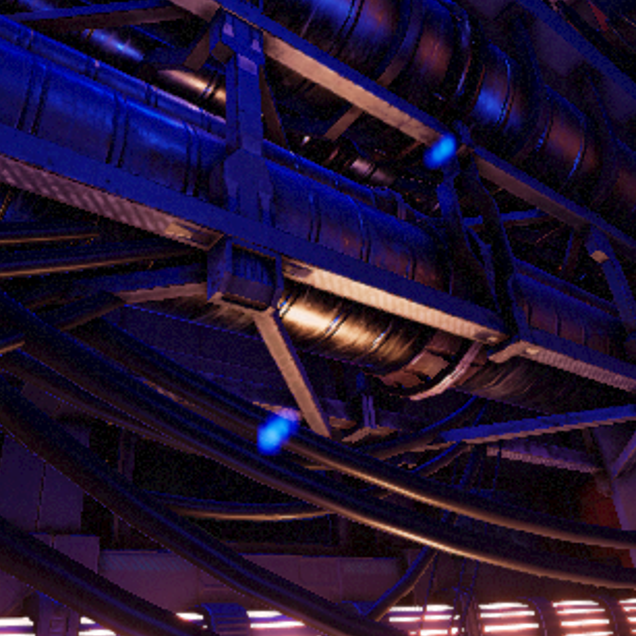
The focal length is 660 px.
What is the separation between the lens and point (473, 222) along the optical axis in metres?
7.99

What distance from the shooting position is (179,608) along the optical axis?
7062 millimetres

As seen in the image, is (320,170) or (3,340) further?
(320,170)

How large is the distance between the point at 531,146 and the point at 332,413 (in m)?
3.57

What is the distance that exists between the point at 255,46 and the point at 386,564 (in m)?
6.74

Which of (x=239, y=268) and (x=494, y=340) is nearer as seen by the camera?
(x=239, y=268)

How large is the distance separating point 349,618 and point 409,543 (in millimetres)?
5800

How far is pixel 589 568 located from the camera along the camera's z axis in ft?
17.7

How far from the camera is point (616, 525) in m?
12.3

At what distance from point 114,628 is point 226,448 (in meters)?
1.00

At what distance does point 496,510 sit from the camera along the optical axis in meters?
5.40

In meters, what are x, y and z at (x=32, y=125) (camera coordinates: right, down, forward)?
(-1.56, -1.08, 3.73)

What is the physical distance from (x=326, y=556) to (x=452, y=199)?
192 inches

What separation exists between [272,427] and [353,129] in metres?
3.62

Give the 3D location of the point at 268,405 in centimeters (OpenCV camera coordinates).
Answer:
(-41, 74, 596)

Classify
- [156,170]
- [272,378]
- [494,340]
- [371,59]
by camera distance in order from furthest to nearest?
[272,378] → [371,59] → [494,340] → [156,170]

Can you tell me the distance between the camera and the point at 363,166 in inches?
331

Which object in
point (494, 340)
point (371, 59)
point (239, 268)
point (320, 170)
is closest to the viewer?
point (239, 268)

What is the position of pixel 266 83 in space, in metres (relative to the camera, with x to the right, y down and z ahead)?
(-0.45, -2.12, 5.88)

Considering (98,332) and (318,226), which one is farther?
(318,226)

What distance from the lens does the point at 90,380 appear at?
357cm

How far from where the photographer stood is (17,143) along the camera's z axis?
3.23 meters

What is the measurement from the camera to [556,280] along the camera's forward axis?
8668 mm
